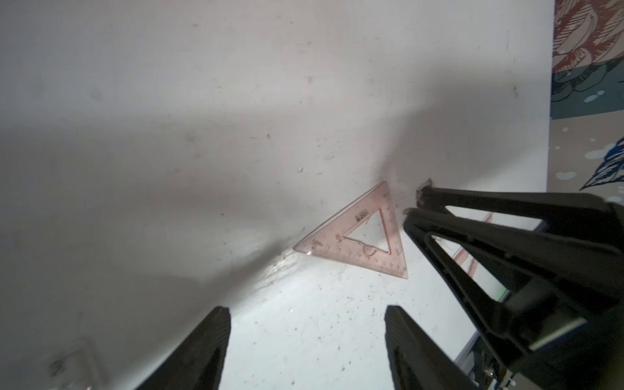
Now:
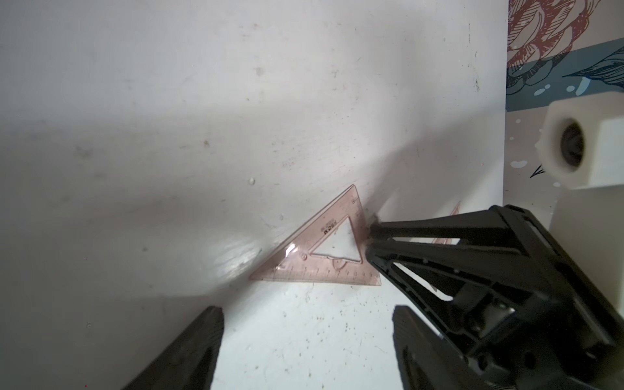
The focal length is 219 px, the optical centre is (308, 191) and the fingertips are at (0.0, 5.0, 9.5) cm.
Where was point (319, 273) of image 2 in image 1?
[351, 256]
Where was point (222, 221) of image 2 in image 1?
[276, 200]
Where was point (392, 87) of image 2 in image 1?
[424, 93]
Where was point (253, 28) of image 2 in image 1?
[307, 44]
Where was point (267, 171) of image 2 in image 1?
[313, 162]
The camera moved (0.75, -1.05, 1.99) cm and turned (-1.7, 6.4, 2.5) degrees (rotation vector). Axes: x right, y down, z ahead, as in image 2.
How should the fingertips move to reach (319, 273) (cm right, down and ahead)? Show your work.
Match in image 1: (351, 256)
Lens distortion: small
Corrected for the turn = (351, 256) rotated by (1.7, -6.4, -2.5) degrees = (328, 247)
Disparity in y = 247 - 273 = -26 px
Pixels from centre = 247 - 191 = 56 px
Depth = (focal length * move down - pixels from centre * move ahead) / disparity = (219 * (-1.05) - 56 * 1.99) / (-26) = (-229.95 - 111.44) / (-26) = -341.39 / (-26) = 13.1 cm
Right of the camera ~ 0.7 cm
Down from the camera ~ 4.6 cm
From the fingertips = (right, down, depth) - fingertips = (0.7, 4.6, 13.1) - (0.0, 5.0, 9.5) = (0.7, -0.4, 3.6) cm
Between the fingers? no
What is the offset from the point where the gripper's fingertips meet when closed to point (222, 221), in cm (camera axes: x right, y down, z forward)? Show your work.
Match in image 1: (276, 200)
Lens distortion: small
Corrected for the turn = (276, 200) rotated by (1.7, -6.4, -2.5) degrees = (251, 196)
Disparity in x = 251 - 222 = 29 px
Pixels from centre = 251 - 308 = -57 px
Depth = (focal length * move right - pixels from centre * move ahead) / disparity = (219 * 0.75 - (-57) * 1.99) / 29 = (164.25 - (-113.43)) / 29 = 277.68 / 29 = 9.6 cm
Right of the camera = (x - centre x) * depth / focal length = (222 - 308) * 9.6 / 219 = -3.8 cm
Down from the camera = (y - centre y) * depth / focal length = (221 - 191) * 9.6 / 219 = 1.3 cm
From the fingertips = (right, down, depth) - fingertips = (-3.8, 1.3, 9.6) - (0.0, 5.0, 9.5) = (-3.8, -3.7, 0.1) cm
Between the fingers? no
